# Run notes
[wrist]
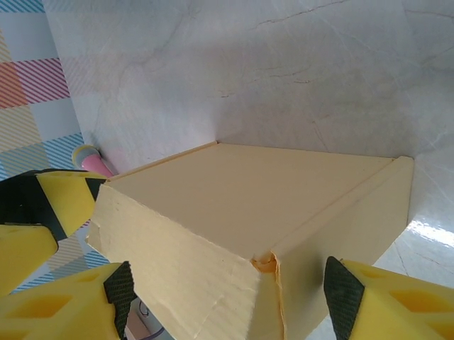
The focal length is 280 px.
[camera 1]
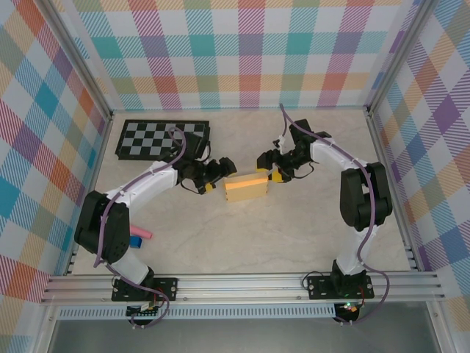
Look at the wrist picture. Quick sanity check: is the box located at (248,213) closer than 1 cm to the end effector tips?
nope
